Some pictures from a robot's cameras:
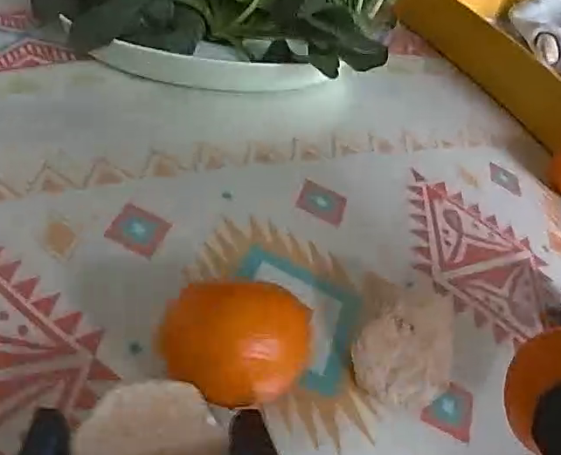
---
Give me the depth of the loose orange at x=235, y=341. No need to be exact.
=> 11 centimeters
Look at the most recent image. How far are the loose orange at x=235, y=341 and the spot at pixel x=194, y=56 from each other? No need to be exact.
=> 16 centimeters
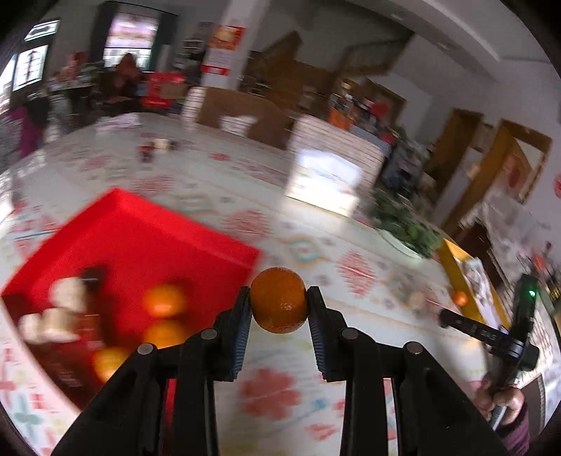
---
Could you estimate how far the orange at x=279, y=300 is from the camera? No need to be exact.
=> 10 centimeters
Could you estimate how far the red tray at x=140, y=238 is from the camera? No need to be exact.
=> 23 centimeters
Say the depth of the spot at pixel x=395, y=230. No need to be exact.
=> 41 centimeters
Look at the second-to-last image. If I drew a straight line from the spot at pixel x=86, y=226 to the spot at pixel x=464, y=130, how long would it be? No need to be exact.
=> 21 centimeters
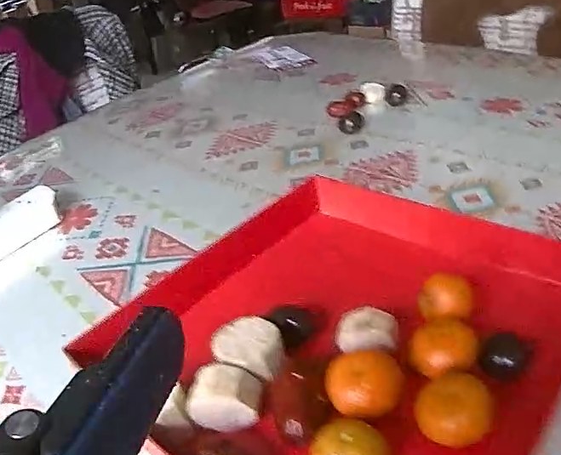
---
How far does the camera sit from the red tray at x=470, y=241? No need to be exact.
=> 33 centimeters
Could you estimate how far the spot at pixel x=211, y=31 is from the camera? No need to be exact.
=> 334 centimeters
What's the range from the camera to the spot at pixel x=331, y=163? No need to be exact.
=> 49 centimeters
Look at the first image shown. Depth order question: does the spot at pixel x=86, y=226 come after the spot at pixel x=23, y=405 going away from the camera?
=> Yes
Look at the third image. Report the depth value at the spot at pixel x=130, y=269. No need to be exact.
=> 40 centimeters
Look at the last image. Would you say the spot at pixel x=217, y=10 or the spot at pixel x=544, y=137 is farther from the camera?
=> The spot at pixel x=217, y=10
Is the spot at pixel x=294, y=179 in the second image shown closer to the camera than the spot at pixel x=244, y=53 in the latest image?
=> Yes
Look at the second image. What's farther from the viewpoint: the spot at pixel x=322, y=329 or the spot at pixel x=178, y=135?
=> The spot at pixel x=178, y=135
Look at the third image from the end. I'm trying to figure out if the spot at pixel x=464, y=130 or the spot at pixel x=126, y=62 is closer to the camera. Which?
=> The spot at pixel x=126, y=62
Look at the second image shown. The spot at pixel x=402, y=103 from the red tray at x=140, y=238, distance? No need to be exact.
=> 513 centimeters
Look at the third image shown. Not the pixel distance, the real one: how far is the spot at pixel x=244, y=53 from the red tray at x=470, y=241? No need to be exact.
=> 69 centimeters
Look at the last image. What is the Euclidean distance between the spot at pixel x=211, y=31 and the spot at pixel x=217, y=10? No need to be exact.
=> 15 centimeters
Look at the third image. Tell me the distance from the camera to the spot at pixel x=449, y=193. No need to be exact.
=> 41 centimeters
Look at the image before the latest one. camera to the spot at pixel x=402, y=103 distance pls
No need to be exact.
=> 342 centimeters
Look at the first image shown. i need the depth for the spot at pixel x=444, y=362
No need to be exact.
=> 13 centimeters
